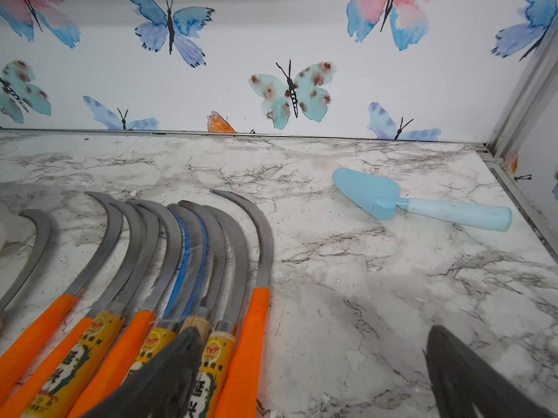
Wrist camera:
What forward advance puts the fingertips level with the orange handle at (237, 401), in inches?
about 0.9 in
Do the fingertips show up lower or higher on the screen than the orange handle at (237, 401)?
higher
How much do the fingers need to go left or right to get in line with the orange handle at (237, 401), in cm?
left 4.7 cm
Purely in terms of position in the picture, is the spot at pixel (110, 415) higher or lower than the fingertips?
lower
